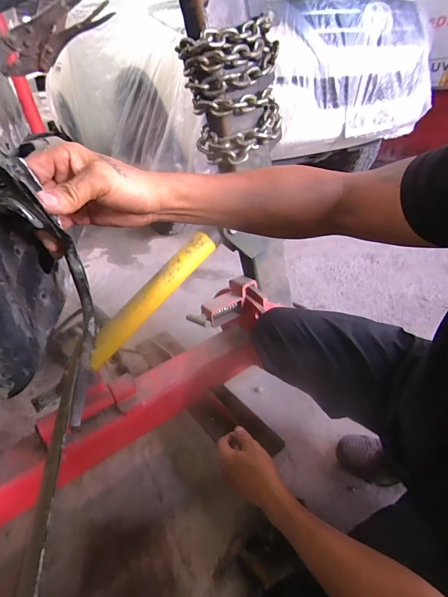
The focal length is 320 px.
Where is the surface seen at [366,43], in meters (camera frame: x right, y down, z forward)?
(0.649, -1.168, 1.482)

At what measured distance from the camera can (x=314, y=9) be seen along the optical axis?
136.7cm

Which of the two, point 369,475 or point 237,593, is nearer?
point 237,593

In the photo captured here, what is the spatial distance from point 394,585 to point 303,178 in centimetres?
45.4

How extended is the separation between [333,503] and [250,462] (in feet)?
1.223

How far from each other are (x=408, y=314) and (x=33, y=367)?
1315 mm

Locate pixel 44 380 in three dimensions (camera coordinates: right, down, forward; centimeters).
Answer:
(-61.8, 28.4, 111.6)

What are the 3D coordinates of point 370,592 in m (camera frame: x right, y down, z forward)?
(0.149, 0.301, 0.331)

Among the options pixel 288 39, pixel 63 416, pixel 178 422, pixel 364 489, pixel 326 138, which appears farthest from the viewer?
pixel 326 138

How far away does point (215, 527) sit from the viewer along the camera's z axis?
70.0 cm

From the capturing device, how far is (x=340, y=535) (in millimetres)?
393

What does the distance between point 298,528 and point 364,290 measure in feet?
3.898

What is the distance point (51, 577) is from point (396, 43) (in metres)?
2.315

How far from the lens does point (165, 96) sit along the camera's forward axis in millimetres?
1569

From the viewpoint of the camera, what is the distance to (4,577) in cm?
65.3

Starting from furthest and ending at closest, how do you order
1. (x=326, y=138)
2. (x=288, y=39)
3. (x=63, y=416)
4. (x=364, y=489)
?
(x=326, y=138), (x=288, y=39), (x=364, y=489), (x=63, y=416)

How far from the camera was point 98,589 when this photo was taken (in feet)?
1.953

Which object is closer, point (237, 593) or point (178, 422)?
point (237, 593)

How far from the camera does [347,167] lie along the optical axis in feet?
8.373

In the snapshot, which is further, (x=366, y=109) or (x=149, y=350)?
(x=366, y=109)

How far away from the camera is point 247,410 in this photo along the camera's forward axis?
0.793 metres

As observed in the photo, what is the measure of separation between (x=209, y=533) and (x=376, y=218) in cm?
70.5

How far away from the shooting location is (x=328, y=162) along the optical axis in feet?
7.828
